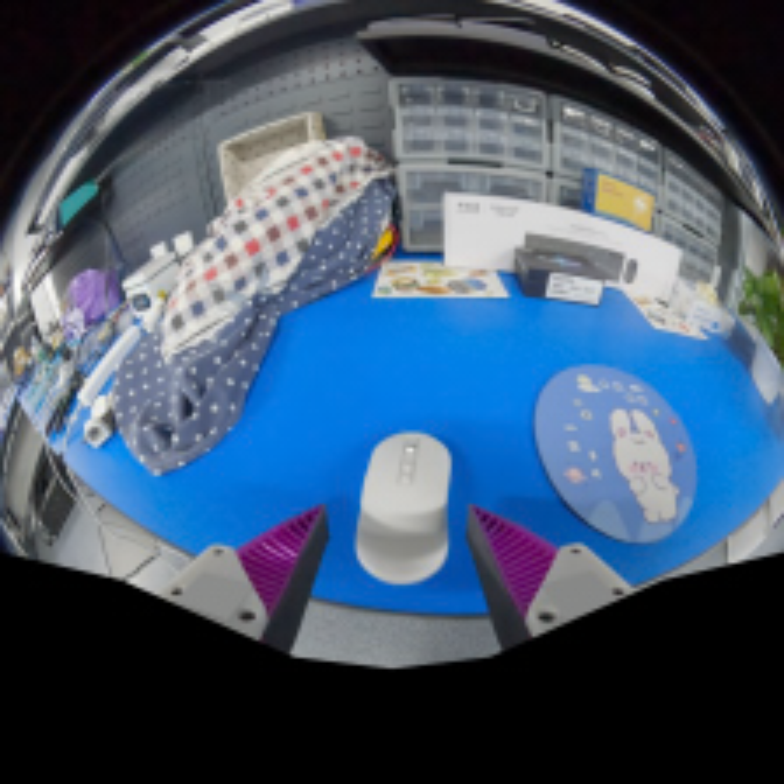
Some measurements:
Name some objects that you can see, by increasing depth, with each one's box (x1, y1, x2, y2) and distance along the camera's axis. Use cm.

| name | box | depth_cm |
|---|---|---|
| white computer mouse | [357, 434, 452, 584] | 20.5 |
| illustrated paper card | [536, 364, 696, 542] | 23.3 |
| checkered cloth | [112, 178, 396, 476] | 29.8 |
| checkered cloth | [161, 136, 392, 360] | 35.5 |
| small black box | [514, 248, 606, 304] | 40.3 |
| long white box | [444, 192, 682, 301] | 45.5 |
| clear plastic drawer cabinet | [396, 164, 546, 252] | 46.6 |
| illustrated paper card | [374, 262, 508, 298] | 49.4 |

